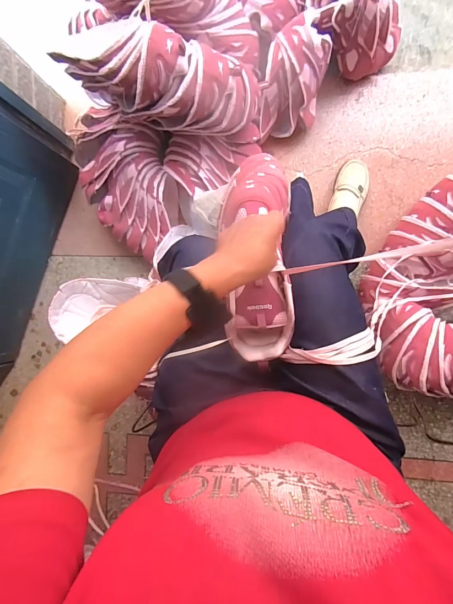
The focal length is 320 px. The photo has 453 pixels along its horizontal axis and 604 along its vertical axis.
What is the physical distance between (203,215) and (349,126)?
584 millimetres

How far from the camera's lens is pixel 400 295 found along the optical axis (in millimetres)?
756

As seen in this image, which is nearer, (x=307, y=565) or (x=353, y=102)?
(x=307, y=565)

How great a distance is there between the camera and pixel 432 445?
0.886 metres

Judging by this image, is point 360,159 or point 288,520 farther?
point 360,159

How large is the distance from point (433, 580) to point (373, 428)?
0.915 ft

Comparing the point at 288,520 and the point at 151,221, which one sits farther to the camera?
the point at 151,221

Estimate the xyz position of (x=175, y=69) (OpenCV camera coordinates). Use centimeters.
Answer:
(-10.3, -47.2, 65.6)

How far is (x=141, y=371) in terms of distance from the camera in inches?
11.47

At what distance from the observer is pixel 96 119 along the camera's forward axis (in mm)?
942

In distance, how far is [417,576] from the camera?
170 millimetres

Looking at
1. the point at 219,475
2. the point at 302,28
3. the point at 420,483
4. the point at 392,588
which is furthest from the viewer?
the point at 420,483

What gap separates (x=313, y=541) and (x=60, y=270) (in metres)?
1.036

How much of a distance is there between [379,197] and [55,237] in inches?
38.09

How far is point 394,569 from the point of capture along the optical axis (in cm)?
17.2

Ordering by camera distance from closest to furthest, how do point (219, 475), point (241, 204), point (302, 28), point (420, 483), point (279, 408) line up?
point (219, 475) < point (279, 408) < point (241, 204) < point (302, 28) < point (420, 483)

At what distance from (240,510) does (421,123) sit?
1.086m

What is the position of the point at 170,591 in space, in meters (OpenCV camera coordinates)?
(-0.028, 0.145, 0.162)

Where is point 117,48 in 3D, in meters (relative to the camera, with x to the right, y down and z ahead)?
(-0.217, -0.503, 0.642)

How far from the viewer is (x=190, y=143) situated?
844mm

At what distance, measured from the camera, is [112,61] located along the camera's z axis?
649 mm

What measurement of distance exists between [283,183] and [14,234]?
73.9 centimetres

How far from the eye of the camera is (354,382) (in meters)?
0.434
